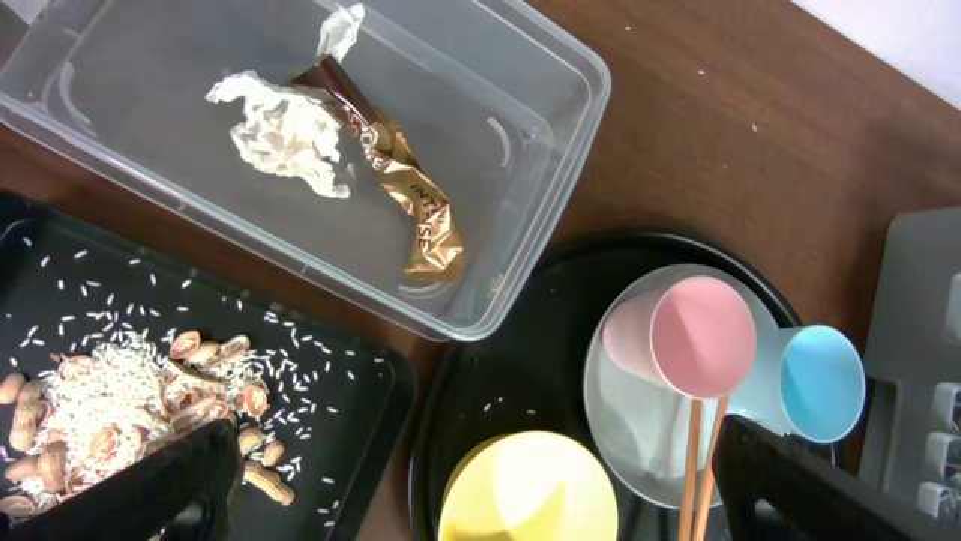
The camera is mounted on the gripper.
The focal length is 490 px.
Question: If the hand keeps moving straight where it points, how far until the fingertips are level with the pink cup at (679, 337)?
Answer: Around 7.8 inches.

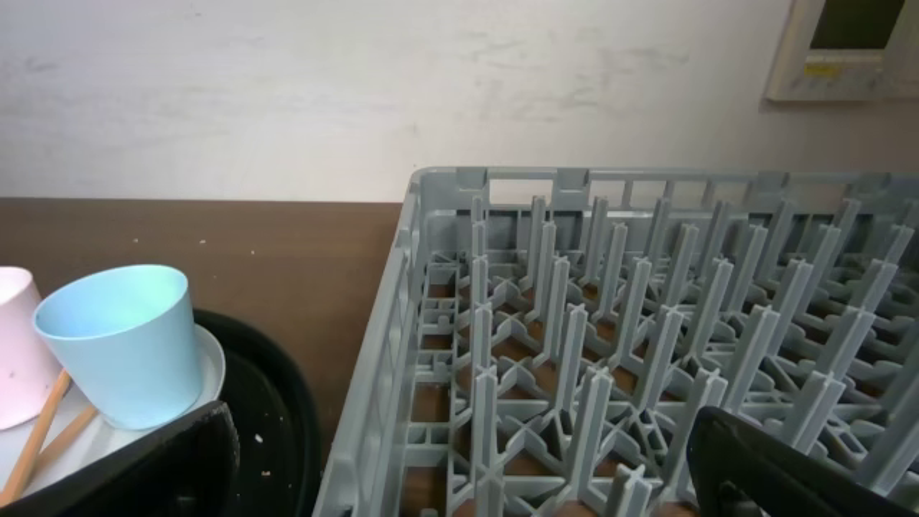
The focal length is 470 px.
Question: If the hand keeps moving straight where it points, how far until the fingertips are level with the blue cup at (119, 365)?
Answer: Around 5.3 inches.

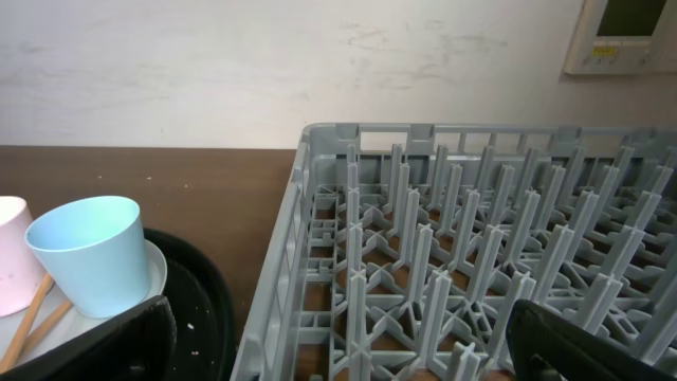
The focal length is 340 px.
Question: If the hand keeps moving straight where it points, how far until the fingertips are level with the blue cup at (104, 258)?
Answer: Around 5.5 inches.

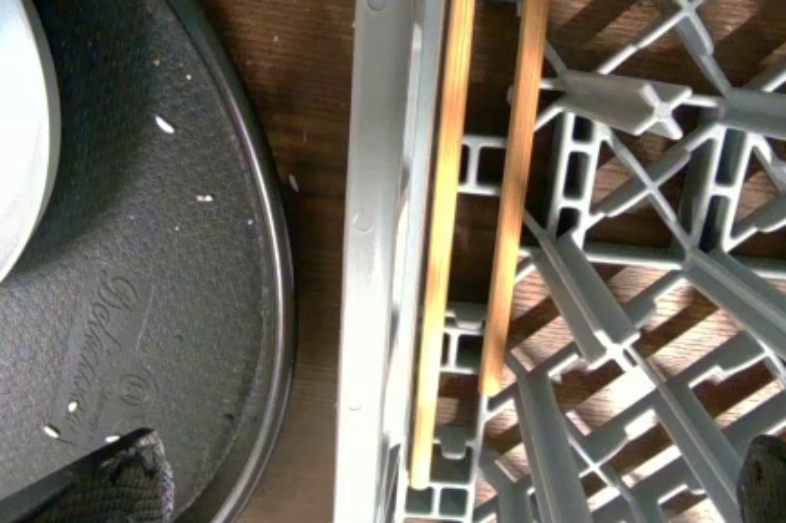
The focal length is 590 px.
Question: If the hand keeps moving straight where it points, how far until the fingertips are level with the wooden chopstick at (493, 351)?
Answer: Around 4.0 inches.

